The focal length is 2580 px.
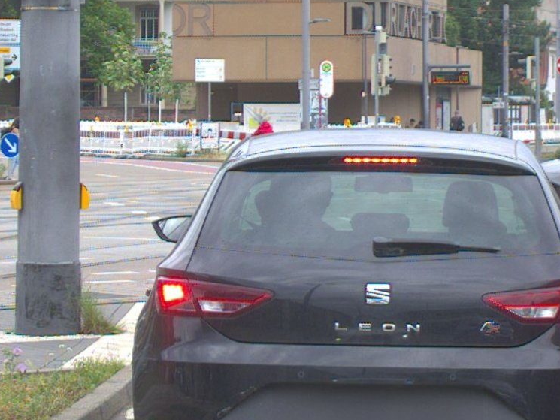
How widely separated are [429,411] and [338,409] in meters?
0.30

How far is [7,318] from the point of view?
62.5ft

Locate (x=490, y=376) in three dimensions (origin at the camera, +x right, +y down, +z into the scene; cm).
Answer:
(69, 54, 851)

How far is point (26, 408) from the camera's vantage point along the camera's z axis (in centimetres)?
1200

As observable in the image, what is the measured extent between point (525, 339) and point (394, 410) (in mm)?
496

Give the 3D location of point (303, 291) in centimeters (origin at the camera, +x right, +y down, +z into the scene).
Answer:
(8, 27, 866)

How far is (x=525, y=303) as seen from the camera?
337 inches

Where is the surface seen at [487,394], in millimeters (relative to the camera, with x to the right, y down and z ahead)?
(681, 603, 8500)

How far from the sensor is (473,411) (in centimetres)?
834

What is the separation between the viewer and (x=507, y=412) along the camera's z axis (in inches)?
336

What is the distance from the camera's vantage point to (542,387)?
8.56 meters

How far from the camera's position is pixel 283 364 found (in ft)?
28.4

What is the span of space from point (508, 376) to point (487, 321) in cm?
19

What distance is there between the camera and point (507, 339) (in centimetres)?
852

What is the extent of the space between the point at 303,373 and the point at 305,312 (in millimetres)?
263

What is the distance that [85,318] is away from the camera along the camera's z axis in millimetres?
17492
